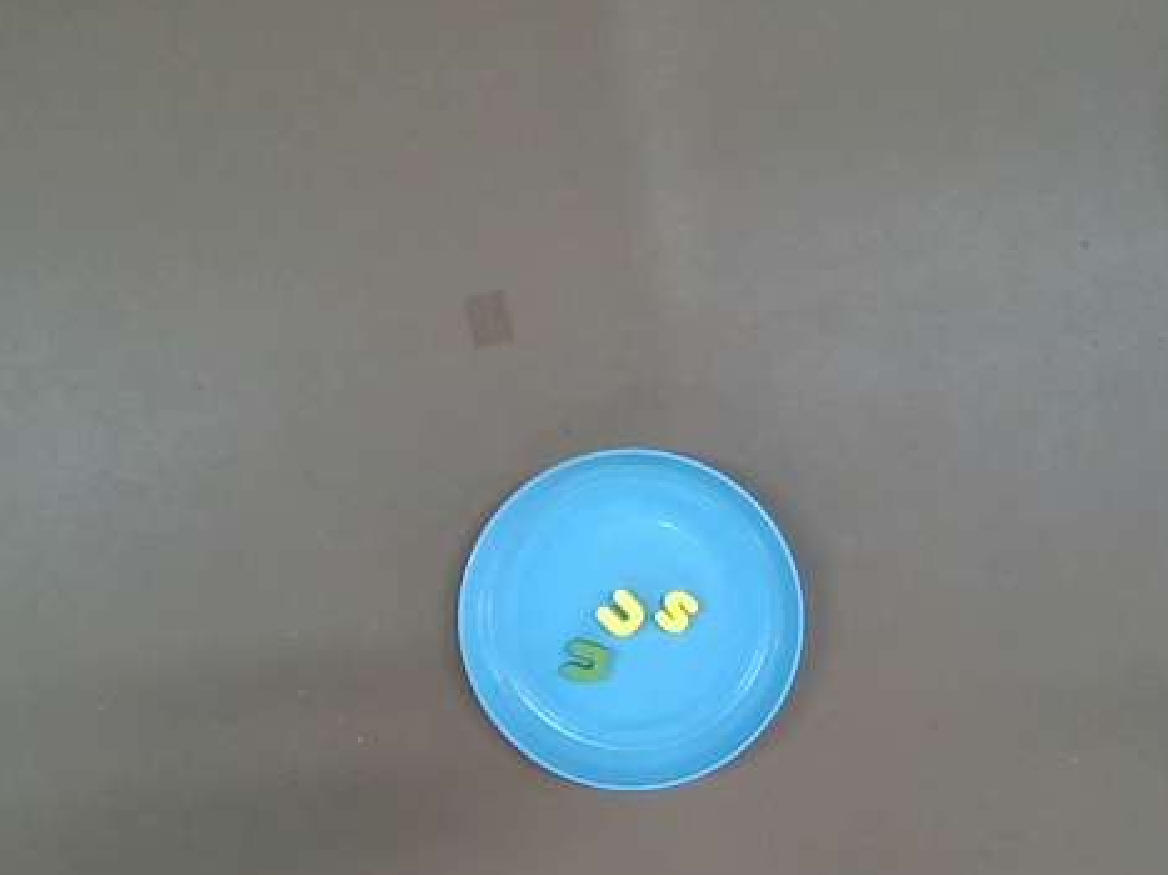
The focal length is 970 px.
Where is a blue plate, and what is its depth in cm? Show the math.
Pixel: (651, 706)
Endpoints: (458, 620), (801, 620)
Apparent span = 801 - 458 = 343 px
True span ≈ 19.7 cm
Distance = focal length × true span / apparent span = 970 × 19.7 / 343 = 55.7 cm
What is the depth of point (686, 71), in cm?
54.8
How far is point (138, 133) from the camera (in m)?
0.56
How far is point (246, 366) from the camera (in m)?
0.57
